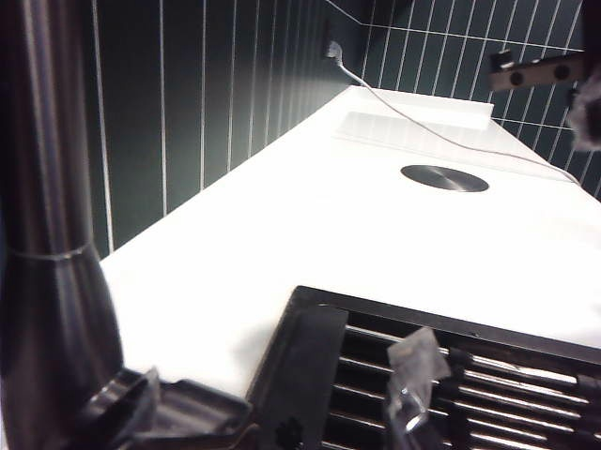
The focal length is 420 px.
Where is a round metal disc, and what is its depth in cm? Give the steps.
Location: (447, 178)
Endpoints: (402, 169), (487, 187)
Span in the image = sqrt((487 - 402)^2 + (187 - 169)^2) = 87 px
Actual span: about 16.4 cm
Depth = focal length * actual span / span in the image = 420 * 16.4 / 87 = 79.2 cm
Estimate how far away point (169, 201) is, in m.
0.382
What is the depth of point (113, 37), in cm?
26.5
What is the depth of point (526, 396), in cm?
34.8
